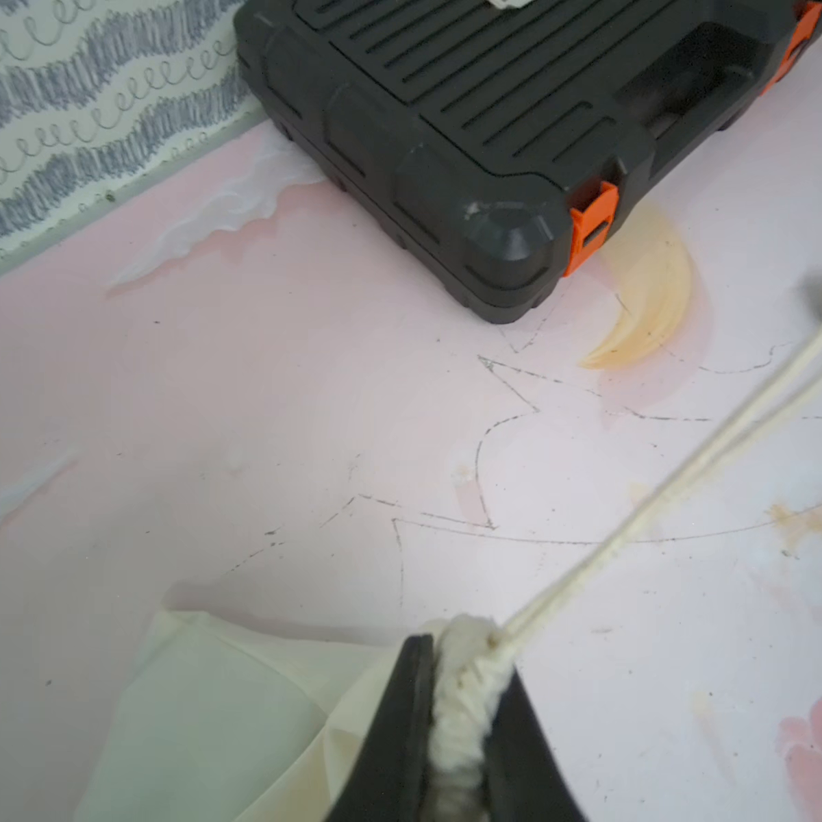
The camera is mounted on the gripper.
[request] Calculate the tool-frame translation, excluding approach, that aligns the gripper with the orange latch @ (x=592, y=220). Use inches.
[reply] right by 3.1 inches; up by 2.2 inches
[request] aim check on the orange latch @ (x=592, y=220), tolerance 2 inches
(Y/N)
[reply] N
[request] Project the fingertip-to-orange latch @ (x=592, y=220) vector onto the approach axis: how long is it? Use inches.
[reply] 8.5 inches
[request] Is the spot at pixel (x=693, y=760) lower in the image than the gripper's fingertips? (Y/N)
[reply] Y
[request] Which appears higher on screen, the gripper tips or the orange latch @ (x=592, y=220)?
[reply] the orange latch @ (x=592, y=220)
